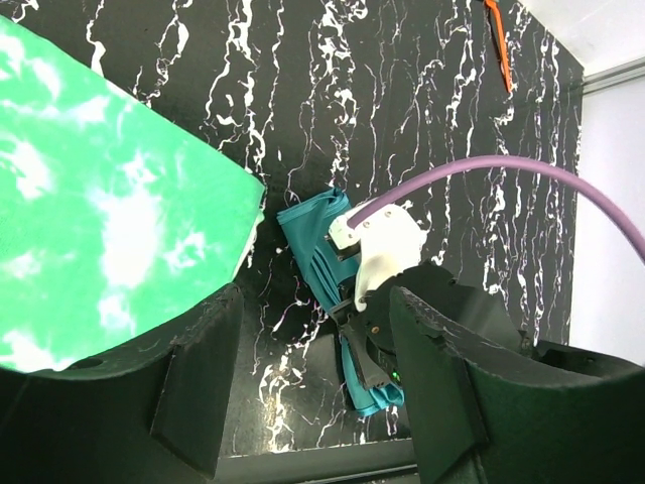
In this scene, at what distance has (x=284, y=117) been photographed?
400mm

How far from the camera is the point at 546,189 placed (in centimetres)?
69.7

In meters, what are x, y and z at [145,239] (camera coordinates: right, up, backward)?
(-0.136, 0.005, -0.299)

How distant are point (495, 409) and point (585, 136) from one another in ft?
3.080

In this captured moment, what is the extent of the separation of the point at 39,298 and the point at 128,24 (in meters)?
0.227

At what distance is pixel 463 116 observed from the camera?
1.855ft

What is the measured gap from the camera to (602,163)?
77.8 cm

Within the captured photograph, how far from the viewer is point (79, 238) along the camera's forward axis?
0.903 ft

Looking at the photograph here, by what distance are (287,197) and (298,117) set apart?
86 millimetres

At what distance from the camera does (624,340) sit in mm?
691

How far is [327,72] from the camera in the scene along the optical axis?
431mm

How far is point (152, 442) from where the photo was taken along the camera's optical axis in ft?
0.239

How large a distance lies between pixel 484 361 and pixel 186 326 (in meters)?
0.073

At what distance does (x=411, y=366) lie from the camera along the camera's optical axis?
11.5 cm

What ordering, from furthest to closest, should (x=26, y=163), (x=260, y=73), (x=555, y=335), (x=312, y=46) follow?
(x=555, y=335), (x=312, y=46), (x=260, y=73), (x=26, y=163)

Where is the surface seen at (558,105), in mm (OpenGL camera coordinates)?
(444, 265, -734)

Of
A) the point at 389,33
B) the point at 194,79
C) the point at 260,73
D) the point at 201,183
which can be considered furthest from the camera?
the point at 389,33

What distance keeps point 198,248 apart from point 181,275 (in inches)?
0.99

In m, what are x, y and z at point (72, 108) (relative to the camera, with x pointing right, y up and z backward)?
(-0.175, 0.095, -0.270)

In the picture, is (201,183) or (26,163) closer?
(26,163)

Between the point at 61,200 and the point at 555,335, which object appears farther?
the point at 555,335

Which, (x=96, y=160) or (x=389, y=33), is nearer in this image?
(x=96, y=160)

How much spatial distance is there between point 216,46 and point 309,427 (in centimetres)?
38.4
